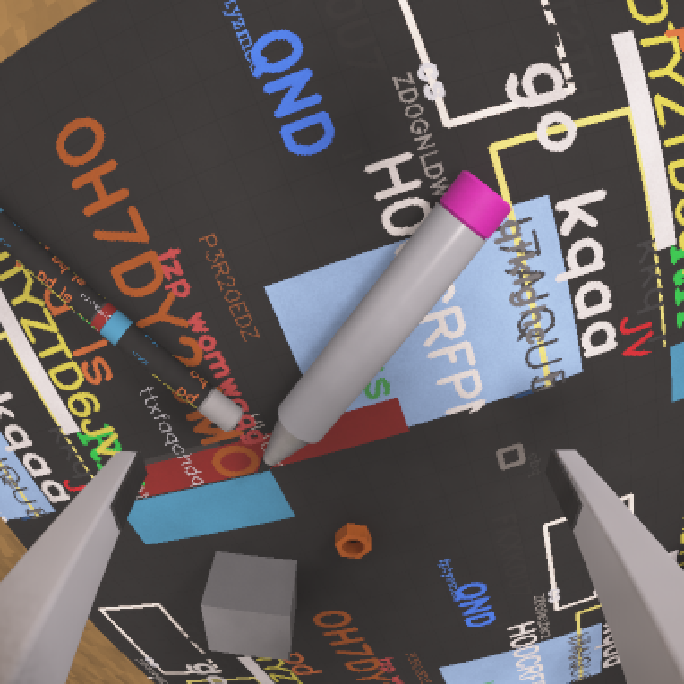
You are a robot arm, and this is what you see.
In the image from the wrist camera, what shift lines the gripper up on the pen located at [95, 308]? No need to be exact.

Left: 80 millimetres, up: 23 millimetres

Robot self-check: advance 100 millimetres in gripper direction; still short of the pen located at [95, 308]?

Nope

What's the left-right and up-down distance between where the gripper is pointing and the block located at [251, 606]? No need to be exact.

Left: 36 millimetres, down: 91 millimetres

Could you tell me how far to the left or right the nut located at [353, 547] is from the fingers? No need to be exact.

Right: 4 millimetres

